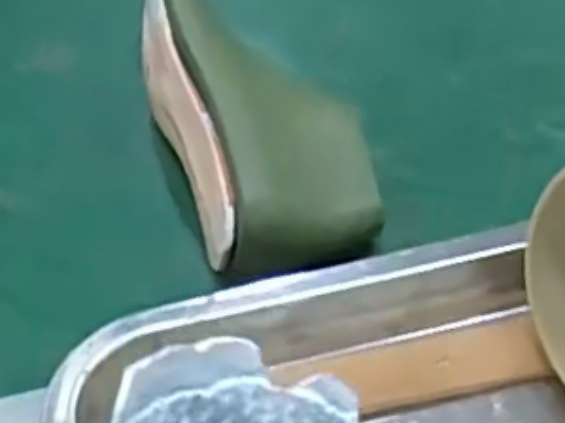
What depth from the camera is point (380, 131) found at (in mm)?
533

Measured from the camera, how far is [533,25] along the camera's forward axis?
0.559 meters

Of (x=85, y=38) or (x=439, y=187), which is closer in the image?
(x=439, y=187)

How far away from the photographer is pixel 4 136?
0.531 metres

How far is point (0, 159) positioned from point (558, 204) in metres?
0.285

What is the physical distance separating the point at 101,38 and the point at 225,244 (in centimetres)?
15.9

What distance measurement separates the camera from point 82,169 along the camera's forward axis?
52.0 centimetres

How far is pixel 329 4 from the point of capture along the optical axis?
1.889ft

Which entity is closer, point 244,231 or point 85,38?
point 244,231

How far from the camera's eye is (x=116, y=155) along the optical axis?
0.520 metres

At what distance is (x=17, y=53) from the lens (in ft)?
1.811

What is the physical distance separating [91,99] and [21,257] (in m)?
0.088

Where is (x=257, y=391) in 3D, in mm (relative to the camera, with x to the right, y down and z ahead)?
(-3, 24, 145)

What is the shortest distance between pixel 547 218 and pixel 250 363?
0.772ft

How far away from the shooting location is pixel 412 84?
54.8cm

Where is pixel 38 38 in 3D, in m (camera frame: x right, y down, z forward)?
(-0.125, -0.089, 0.557)

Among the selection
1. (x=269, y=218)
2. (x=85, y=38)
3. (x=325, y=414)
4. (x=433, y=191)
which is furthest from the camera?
(x=85, y=38)

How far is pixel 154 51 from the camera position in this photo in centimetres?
50.5

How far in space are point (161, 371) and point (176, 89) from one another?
36.3cm

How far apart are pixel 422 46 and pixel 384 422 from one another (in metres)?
0.251

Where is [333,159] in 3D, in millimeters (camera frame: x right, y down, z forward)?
(22, -22, 471)

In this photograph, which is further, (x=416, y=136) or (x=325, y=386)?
(x=416, y=136)

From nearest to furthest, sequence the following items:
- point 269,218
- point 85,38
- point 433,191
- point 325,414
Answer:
point 325,414, point 269,218, point 433,191, point 85,38
